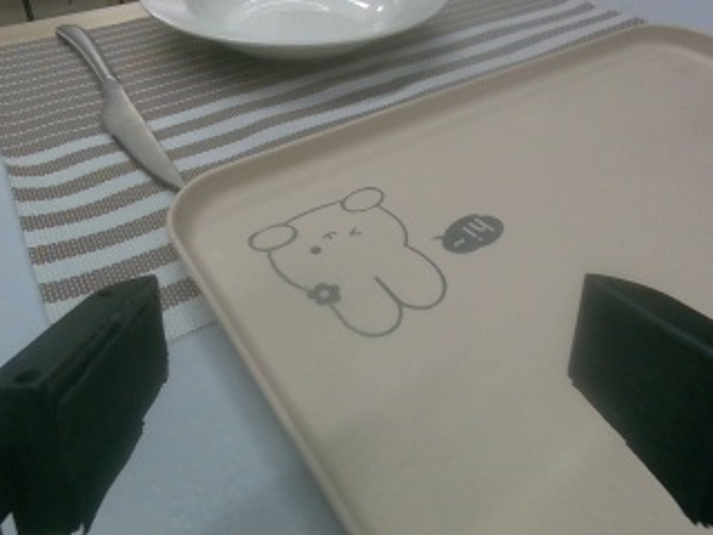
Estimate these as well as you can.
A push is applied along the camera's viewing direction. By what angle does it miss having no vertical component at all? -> 48 deg
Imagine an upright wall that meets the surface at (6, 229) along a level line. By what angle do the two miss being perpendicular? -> 0 deg
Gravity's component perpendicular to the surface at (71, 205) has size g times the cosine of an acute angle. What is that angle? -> 3 deg
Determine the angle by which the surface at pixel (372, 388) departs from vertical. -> 88 deg
